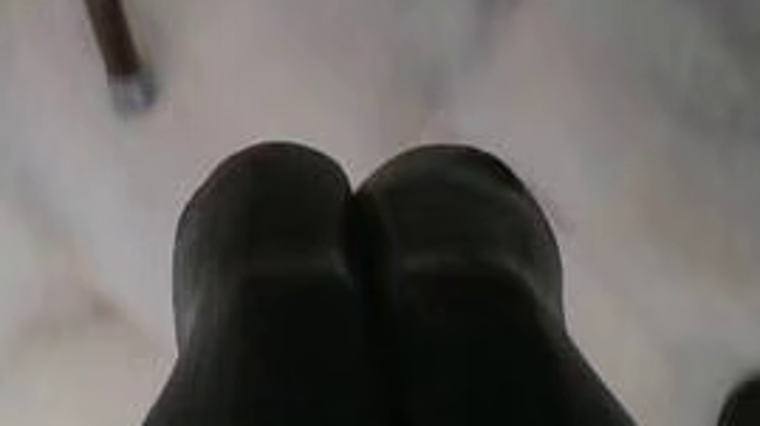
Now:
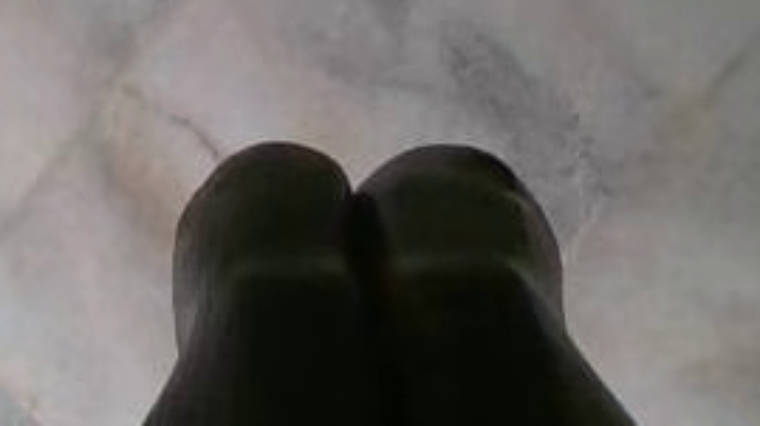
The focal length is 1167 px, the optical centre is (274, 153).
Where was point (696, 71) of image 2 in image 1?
out of view
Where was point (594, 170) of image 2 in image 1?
out of view
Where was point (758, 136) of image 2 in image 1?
out of view
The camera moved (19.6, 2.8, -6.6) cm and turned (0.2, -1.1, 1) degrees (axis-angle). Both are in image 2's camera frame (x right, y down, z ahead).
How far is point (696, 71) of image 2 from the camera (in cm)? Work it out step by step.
In image 1: out of view, so can't triangulate
Depth by eye ≈ 63.4 cm
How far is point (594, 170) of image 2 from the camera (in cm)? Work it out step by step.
In image 1: out of view, so can't triangulate
Depth by eye ≈ 64.4 cm
